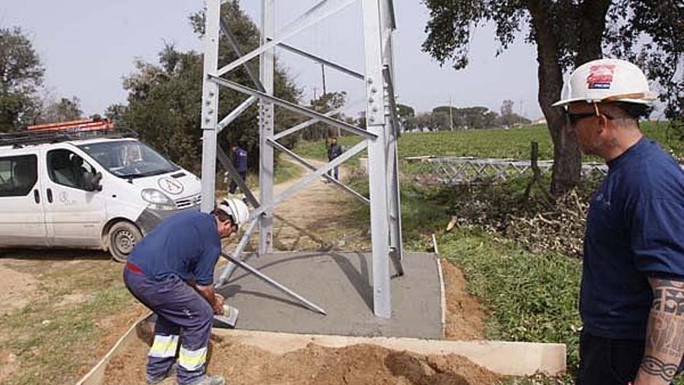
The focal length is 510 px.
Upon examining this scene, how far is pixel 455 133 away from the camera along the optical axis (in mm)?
66500

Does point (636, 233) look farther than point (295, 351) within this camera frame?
No

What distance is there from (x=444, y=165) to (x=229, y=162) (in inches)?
552

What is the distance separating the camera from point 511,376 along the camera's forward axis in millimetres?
3965

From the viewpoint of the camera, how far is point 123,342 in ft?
14.7

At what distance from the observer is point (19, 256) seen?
9398 millimetres

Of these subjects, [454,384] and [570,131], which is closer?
[570,131]

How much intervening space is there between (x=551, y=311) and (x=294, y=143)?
1954 cm

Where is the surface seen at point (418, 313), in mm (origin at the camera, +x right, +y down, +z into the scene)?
(730, 1156, 4867)

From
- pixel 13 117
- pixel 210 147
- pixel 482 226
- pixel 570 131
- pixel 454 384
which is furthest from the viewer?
pixel 13 117

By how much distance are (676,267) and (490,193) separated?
9.46 m

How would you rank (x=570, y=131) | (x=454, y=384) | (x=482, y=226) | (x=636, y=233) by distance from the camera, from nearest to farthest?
(x=636, y=233) < (x=570, y=131) < (x=454, y=384) < (x=482, y=226)

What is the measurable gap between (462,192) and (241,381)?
35.0 feet

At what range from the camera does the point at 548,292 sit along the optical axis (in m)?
5.27

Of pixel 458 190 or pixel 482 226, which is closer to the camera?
pixel 482 226

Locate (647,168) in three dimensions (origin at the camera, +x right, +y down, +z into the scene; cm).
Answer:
(109, -9, 183)

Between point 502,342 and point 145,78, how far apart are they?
23945 mm

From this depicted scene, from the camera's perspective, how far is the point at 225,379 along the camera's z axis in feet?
13.4

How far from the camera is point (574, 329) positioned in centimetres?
451

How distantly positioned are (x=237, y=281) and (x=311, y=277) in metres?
0.85

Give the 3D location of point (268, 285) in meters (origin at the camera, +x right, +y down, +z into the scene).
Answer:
(-0.81, 1.03, 5.65)

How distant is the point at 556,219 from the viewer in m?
8.13

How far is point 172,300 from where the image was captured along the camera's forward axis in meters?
3.86
